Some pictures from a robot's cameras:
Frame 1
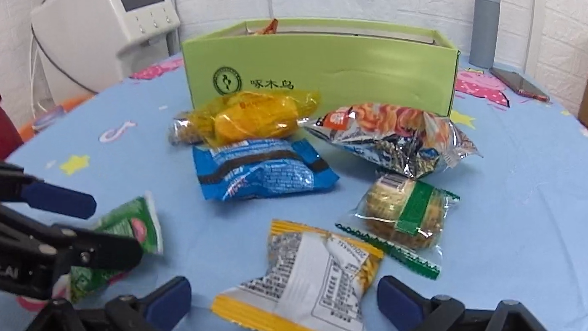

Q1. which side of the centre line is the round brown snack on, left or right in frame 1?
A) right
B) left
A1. A

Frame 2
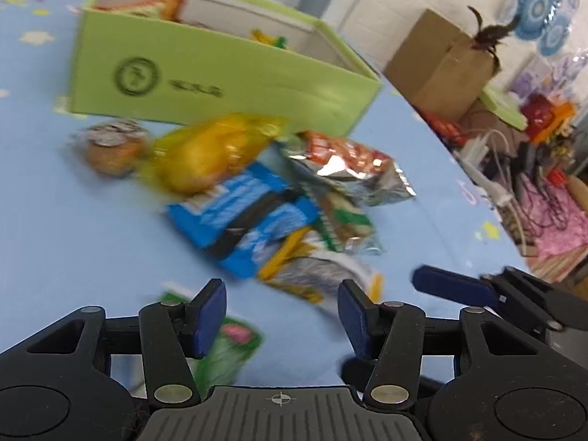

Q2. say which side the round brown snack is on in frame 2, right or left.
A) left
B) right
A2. A

